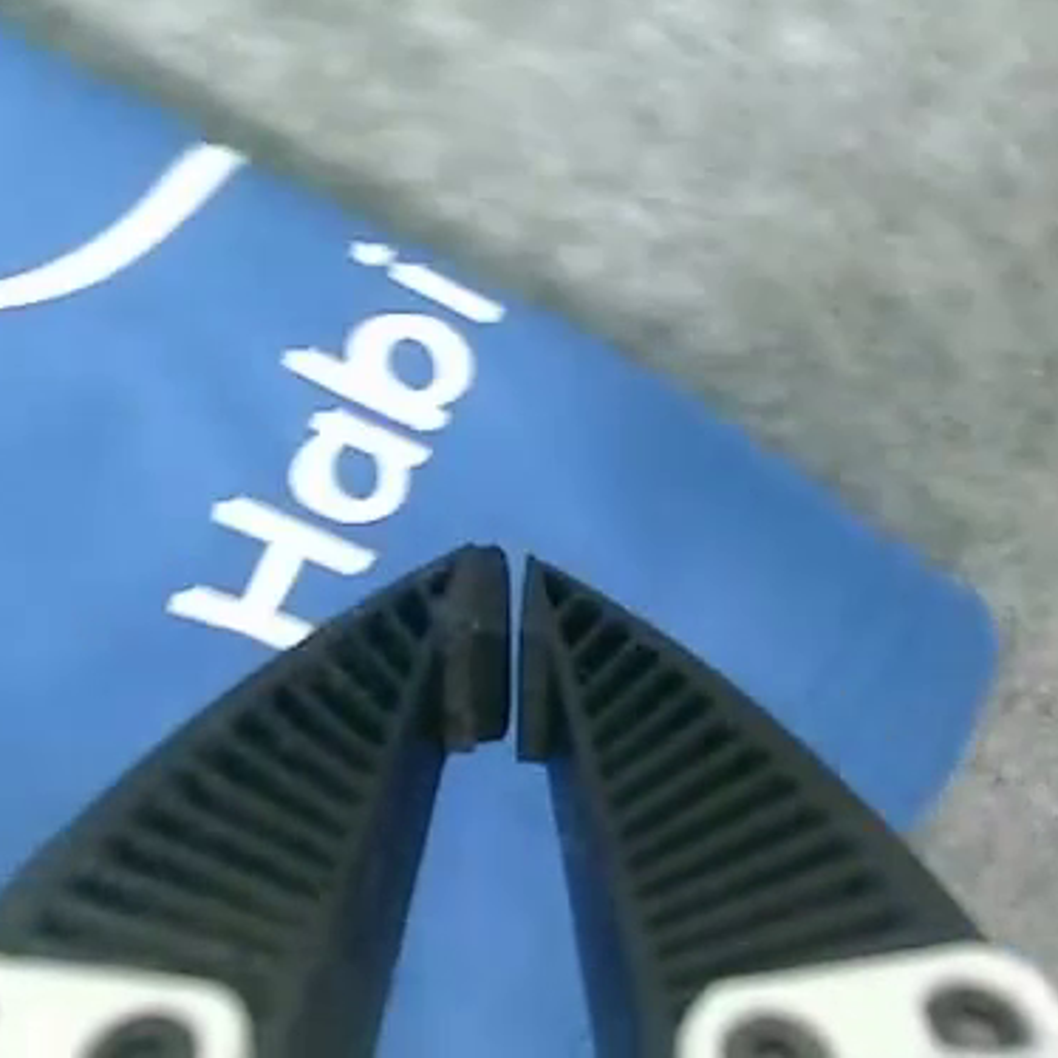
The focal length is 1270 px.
What's the camera depth reading for the white lettering at (329, 468) (cm)? No need to be exact. Say it as you would aloud.

Seventeen centimetres

The blue shirt at (7, 553) is how far from the camera (cm)? No need to be exact. Say it as you would aloud.

Sixteen centimetres

Tell me if the white lettering at (329, 468) would slide into a 3 centimetres opening without touching the sides.

Yes

I'm wondering how far the white lettering at (329, 468) is from the blue shirt at (7, 553). Use cm. No need to be exact. Say it as you would aloud.

Four centimetres

